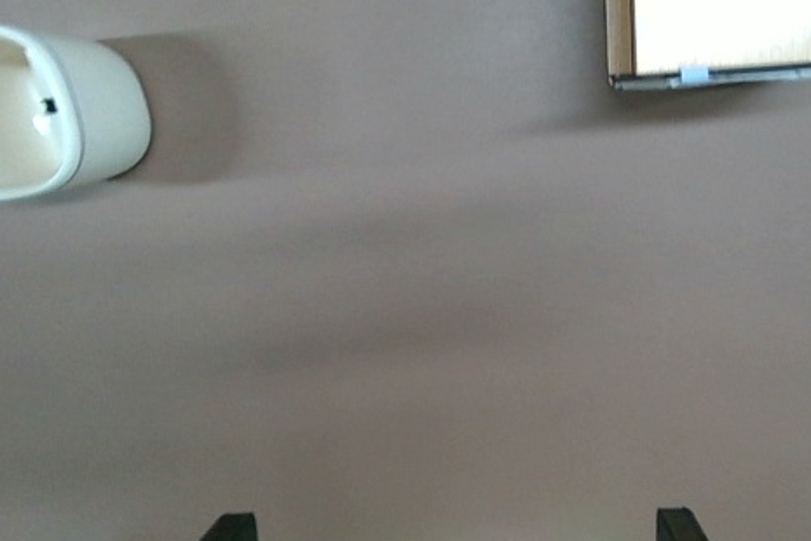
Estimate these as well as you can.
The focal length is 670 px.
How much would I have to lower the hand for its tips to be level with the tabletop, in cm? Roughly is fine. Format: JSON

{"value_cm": 52}

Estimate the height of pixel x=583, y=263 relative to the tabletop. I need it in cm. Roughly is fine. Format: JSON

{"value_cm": 0}

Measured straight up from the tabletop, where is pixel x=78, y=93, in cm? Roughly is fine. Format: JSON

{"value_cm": 12}

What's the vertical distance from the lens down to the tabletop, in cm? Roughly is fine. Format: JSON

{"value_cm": 65}

